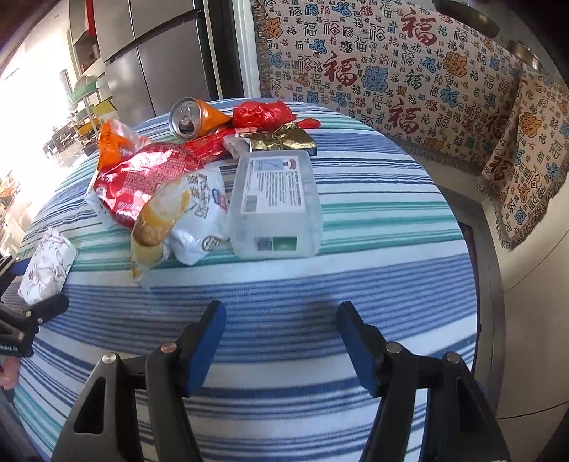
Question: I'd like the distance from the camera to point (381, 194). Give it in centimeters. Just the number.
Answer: 17.9

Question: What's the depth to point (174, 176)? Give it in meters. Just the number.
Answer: 0.159

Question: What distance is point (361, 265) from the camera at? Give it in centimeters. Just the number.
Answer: 13.8

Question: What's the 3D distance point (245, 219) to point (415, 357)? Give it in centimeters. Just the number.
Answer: 10.9

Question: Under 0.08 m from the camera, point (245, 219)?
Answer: No.

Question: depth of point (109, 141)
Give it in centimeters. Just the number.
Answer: 12.5

